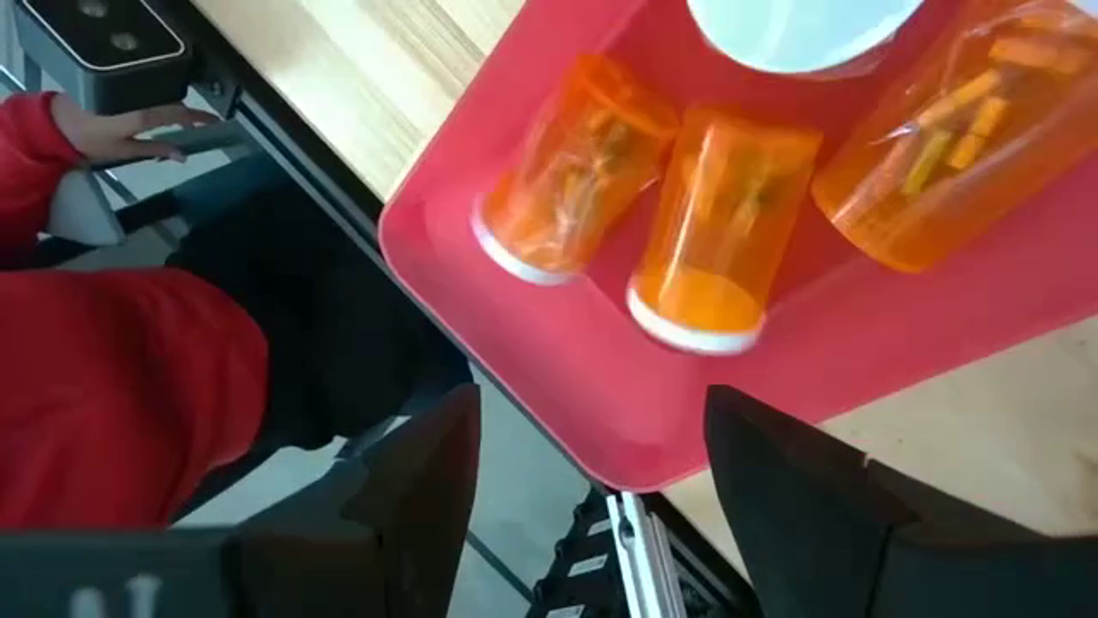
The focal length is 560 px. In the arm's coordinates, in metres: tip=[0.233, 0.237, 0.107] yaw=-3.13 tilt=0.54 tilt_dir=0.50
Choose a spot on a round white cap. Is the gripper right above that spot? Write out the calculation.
Round white cap: at (798, 26)
Spot straight below the gripper: (687, 271)
Error right in the picture ≈ 0.016 m
Error up in the picture ≈ 0.063 m
Picture right, in the arm's axes = (cos(yaw), sin(yaw)) = (cos(-3.13), sin(-3.13)) = (-1.000, -0.012)
Picture up, in the arm's axes = (-sin(yaw), cos(yaw)) = (0.012, -1.000)
Move = error right × picture right + error up × picture up = 0.016 × (-1.000, -0.012) + 0.063 × (0.012, -1.000) = (-0.015, -0.063) m
Target = tip + move = (0.233, 0.237) + (-0.015, -0.063) = (0.218, 0.174) m
Distance to move = √((-0.015)² + (-0.063)²) = 0.065 m
Lined up (within 0.02 m)? 0.065 ≥ 0.02, so no
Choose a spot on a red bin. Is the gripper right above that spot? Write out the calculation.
Red bin: at (567, 368)
Spot straight below the gripper: (687, 271)
Error right in the picture ≈ -0.040 m
Error up in the picture ≈ -0.057 m
Picture right, in the arm's axes = (cos(yaw), sin(yaw)) = (cos(-3.13), sin(-3.13)) = (-1.000, -0.012)
Picture up, in the arm's axes = (-sin(yaw), cos(yaw)) = (0.012, -1.000)
Move = error right × picture right + error up × picture up = -0.040 × (-1.000, -0.012) + (-0.057) × (0.012, -1.000) = (0.039, 0.057) m
Target = tip + move = (0.233, 0.237) + (0.039, 0.057) = (0.272, 0.294) m
Distance to move = √(0.039² + 0.057²) = 0.069 m
Lined up (within 0.02 m)? 0.069 ≥ 0.02, so no
